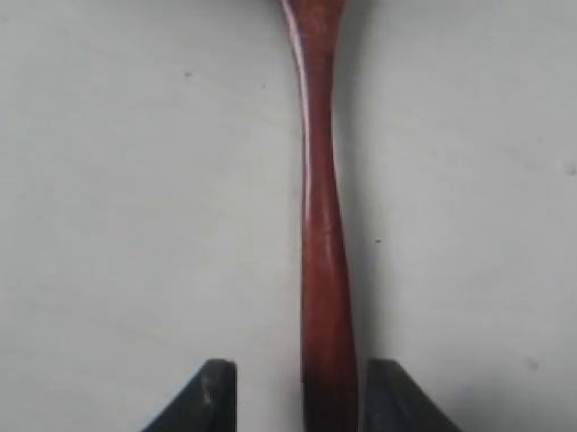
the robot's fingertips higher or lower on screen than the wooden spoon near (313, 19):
lower
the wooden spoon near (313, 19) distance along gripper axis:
4.8 cm
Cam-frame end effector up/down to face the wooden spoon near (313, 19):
up
